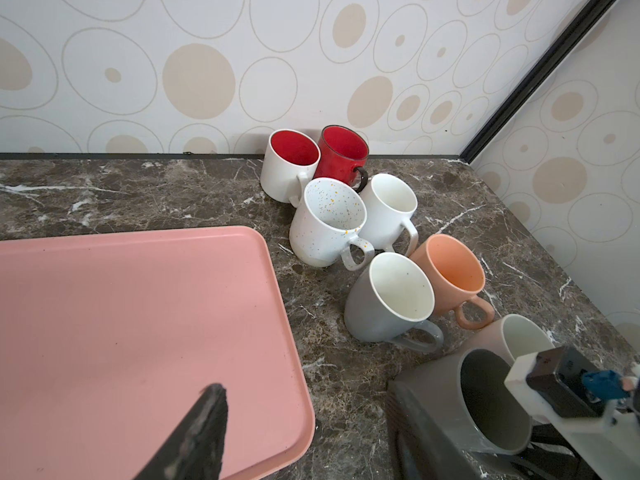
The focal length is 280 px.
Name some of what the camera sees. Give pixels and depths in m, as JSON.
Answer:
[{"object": "pink tray", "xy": [84, 328], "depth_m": 0.266}]

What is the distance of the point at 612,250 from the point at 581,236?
59 millimetres

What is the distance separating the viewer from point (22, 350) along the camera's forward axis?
239mm

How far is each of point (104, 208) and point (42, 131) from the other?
14.7cm

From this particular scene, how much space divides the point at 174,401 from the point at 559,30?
952 mm

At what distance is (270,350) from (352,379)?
0.106 meters

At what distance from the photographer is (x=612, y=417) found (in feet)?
0.598

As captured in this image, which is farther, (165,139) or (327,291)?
(165,139)

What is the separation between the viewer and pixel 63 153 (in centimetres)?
38.8

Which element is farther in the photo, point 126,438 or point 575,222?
point 575,222

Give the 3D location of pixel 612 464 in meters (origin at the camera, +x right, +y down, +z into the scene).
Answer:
(0.191, 0.137, 0.189)

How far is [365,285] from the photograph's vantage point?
0.309 m

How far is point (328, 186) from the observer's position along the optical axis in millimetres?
394

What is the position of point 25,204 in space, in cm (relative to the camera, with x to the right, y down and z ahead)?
(-35.3, -3.9, 31.4)

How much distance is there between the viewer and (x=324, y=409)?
12.10 inches

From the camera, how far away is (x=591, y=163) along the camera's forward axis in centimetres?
64.9

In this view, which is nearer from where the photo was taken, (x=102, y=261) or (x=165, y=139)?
(x=102, y=261)

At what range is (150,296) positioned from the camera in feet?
0.999
